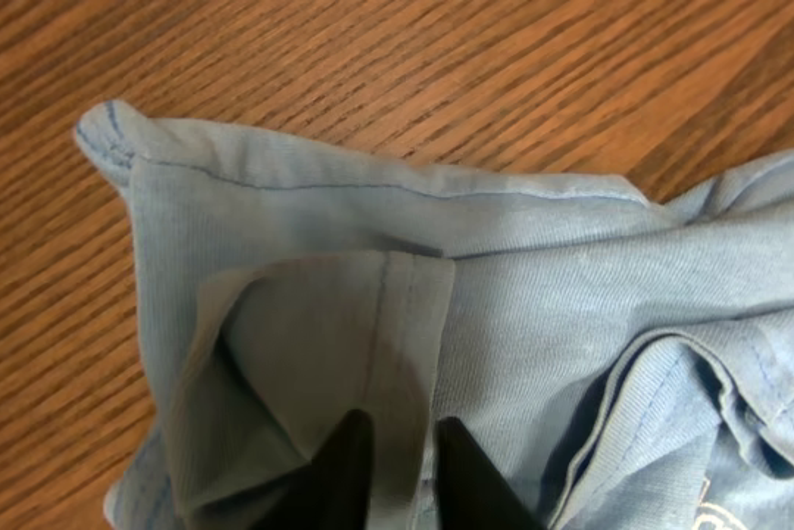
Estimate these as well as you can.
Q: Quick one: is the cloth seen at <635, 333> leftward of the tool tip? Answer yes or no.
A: no
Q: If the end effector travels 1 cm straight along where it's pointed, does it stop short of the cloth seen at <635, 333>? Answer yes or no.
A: yes
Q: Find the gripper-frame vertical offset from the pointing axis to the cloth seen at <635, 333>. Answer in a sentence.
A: The cloth seen at <635, 333> is 1.0 cm up.
